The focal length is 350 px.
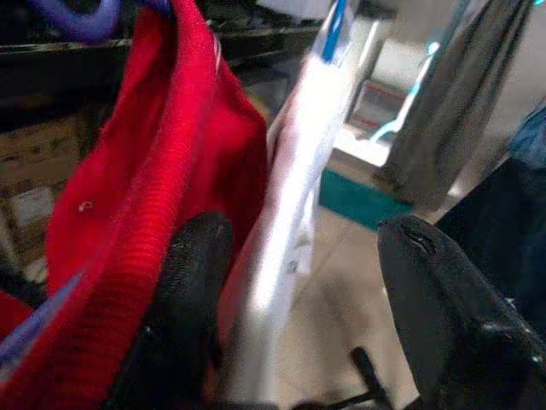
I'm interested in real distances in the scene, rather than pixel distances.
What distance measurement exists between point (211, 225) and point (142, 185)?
0.068 feet

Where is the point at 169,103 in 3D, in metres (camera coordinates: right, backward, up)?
(-0.027, -0.087, 0.026)

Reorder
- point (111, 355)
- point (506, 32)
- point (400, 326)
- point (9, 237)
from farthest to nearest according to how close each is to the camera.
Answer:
point (506, 32) > point (9, 237) > point (400, 326) > point (111, 355)

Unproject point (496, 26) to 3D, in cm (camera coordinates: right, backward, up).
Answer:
(77.2, -119.2, 62.3)

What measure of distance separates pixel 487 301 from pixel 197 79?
0.277 ft

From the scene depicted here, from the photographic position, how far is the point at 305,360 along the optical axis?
89.1 centimetres

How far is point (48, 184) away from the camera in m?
0.891

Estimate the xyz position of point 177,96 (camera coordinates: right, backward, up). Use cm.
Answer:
(-2.5, -8.8, 2.8)

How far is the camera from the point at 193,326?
6.6 centimetres

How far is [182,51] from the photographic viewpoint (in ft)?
0.319

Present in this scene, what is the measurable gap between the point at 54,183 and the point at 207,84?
0.980 metres

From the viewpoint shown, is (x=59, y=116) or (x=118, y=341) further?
(x=59, y=116)

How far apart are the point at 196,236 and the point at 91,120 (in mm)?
967

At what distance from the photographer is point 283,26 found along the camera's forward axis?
0.910 meters

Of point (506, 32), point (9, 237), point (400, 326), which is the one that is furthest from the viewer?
point (506, 32)

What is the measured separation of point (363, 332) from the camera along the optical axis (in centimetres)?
100.1

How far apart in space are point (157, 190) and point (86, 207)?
101 millimetres

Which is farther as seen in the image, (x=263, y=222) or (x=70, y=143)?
(x=70, y=143)

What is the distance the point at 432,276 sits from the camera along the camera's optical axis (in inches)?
2.76

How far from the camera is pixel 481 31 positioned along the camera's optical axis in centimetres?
120.7

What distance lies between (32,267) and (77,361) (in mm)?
1055

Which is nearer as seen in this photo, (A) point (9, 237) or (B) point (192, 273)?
(B) point (192, 273)

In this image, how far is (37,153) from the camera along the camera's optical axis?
84.5 cm
